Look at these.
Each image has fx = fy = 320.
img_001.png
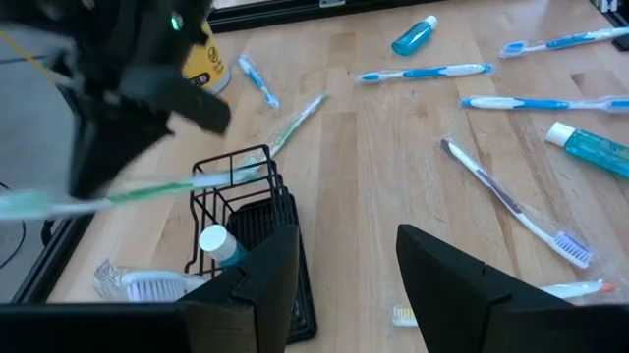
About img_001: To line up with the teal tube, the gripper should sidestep right.
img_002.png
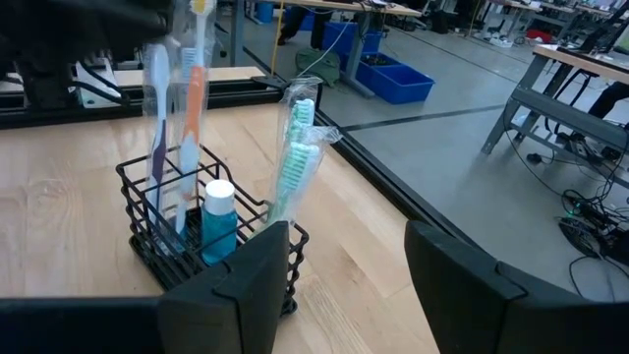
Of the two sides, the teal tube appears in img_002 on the left.
